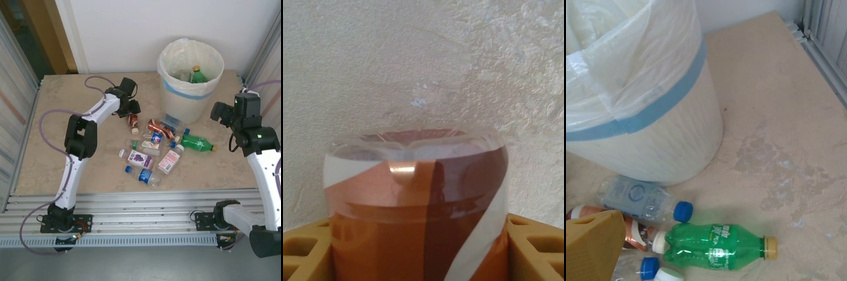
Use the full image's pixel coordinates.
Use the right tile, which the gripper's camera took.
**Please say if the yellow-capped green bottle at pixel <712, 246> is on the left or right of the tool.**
left

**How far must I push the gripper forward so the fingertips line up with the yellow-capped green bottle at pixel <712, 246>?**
142mm

